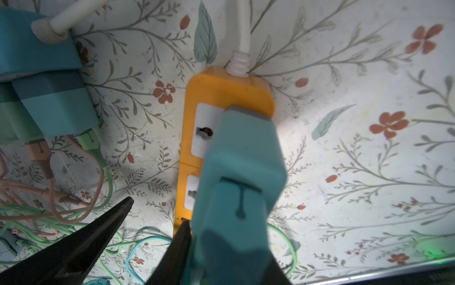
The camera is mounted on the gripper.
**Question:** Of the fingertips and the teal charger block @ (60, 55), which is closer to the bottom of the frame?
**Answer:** The fingertips are closer to the bottom edge than the teal charger block @ (60, 55).

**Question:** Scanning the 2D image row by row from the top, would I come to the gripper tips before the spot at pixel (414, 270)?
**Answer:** Yes.

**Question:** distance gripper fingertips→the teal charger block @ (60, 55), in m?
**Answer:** It measures 0.157 meters.

